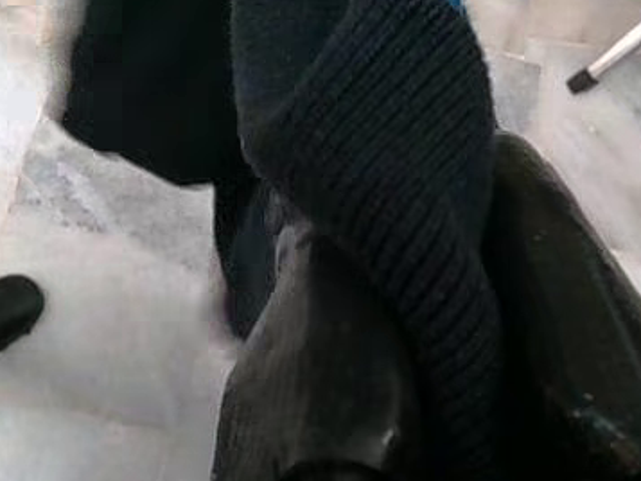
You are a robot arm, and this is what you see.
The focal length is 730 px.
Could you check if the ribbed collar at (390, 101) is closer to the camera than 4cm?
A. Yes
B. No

B. No

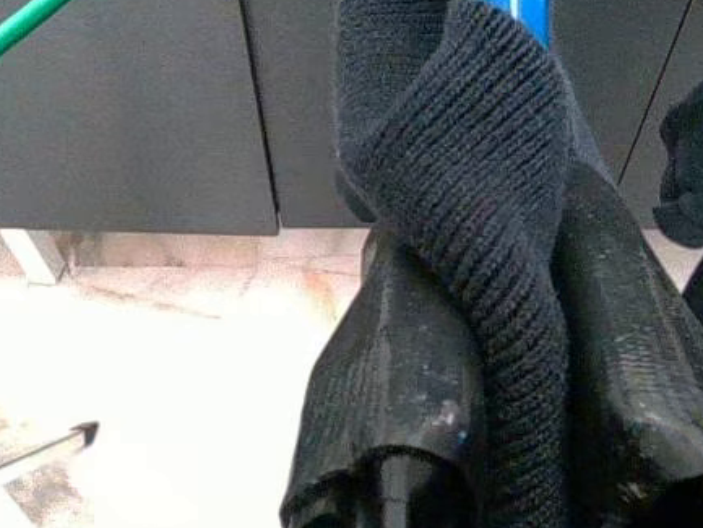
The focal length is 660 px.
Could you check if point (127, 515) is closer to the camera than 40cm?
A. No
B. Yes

A. No

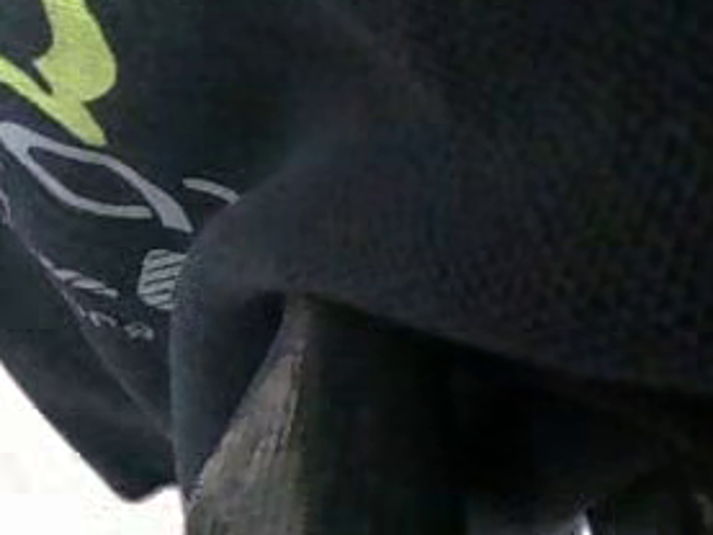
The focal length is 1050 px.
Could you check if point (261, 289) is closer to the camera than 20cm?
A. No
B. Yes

B. Yes

